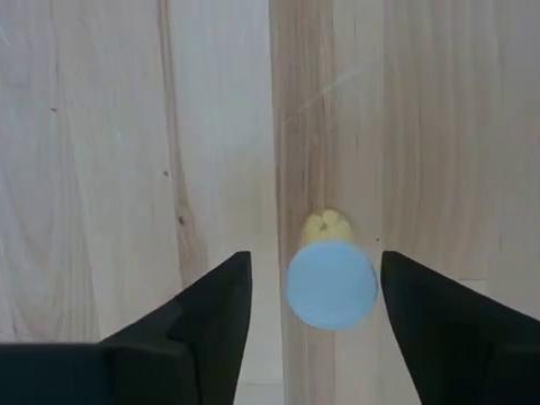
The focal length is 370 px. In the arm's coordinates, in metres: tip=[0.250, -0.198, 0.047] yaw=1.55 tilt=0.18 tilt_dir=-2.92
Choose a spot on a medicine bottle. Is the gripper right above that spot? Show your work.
Medicine bottle: pixel (330, 285)
Spot straight below the gripper: (318, 269)
Offset right in the picture ≈ 0.003 m
Offset up in the picture ≈ -0.003 m
Picture right, in the arm's axes = (cos(yaw), sin(yaw)) = (cos(1.55), sin(1.55)) = (0.021, 1.000)
Picture up, in the arm's axes = (-sin(yaw), cos(yaw)) = (-1.000, 0.021)
Move = offset right × picture right + offset up × picture up = 0.003 × (0.021, 1.000) + (-0.003) × (-1.000, 0.021) = (0.003, 0.003) m
Target = tip + move = (0.250, -0.198) + (0.003, 0.003) = (0.253, -0.195) m
Distance to move = √(0.003² + 0.003²) = 0.004 m
Lined up (within 0.02 m)? 0.004 < 0.02, so yes
